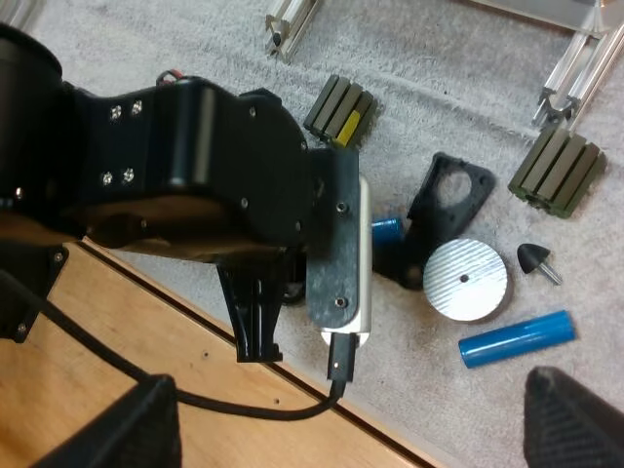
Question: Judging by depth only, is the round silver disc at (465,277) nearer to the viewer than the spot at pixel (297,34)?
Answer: yes

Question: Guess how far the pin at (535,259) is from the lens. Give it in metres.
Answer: 0.357 metres

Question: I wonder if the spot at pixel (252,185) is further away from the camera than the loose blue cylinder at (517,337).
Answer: no

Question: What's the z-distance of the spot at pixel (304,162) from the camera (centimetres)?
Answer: 25.5 centimetres

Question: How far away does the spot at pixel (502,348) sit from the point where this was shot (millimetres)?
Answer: 355 millimetres

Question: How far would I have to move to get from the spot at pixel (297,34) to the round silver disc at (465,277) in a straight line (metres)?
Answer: 0.243 metres

